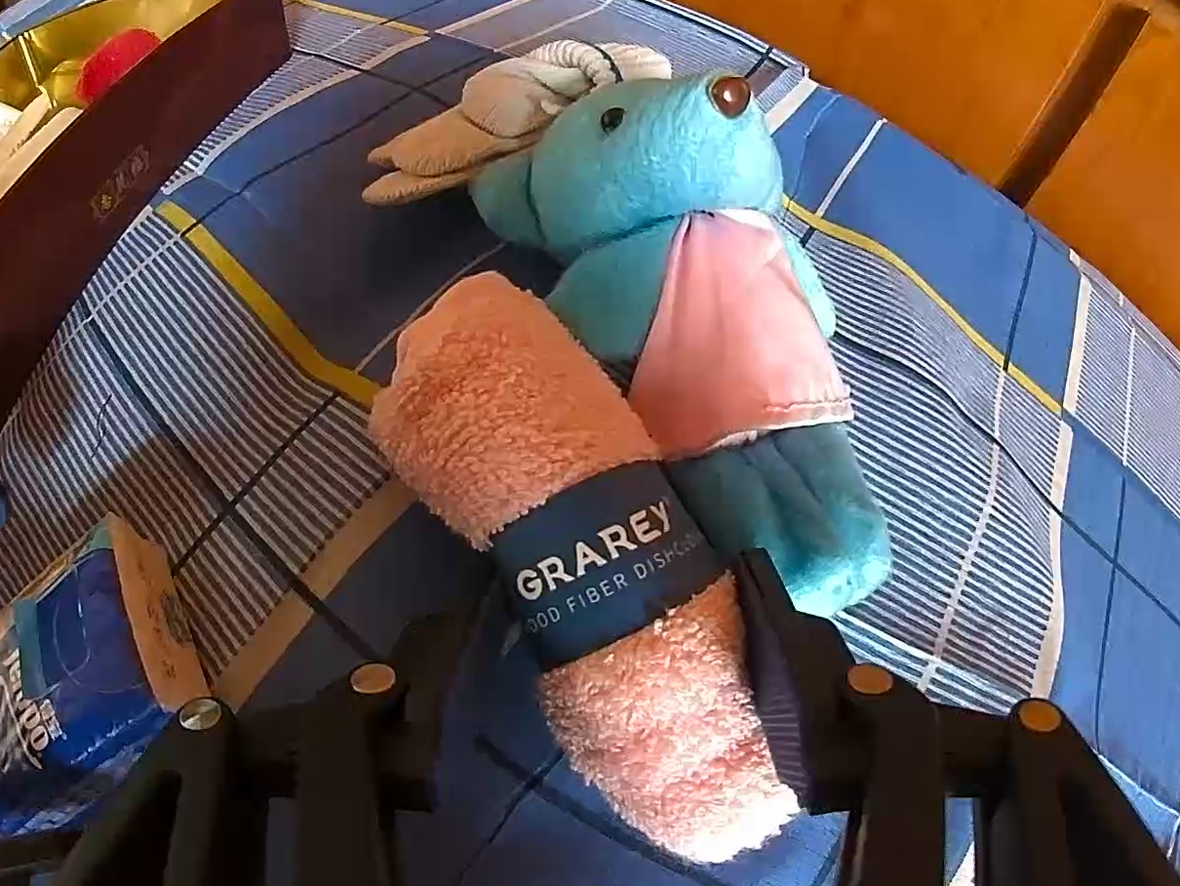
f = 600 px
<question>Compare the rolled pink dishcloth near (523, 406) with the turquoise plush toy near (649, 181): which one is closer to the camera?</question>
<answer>the rolled pink dishcloth</answer>
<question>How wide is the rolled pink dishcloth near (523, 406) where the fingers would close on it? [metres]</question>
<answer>approx. 0.035 metres</answer>
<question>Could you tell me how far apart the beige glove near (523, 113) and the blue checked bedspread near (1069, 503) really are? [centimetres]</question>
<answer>approx. 23.0 centimetres</answer>
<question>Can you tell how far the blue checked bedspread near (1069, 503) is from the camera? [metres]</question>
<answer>approx. 0.170 metres</answer>
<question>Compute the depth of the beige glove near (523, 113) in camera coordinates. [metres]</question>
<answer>approx. 0.167 metres</answer>
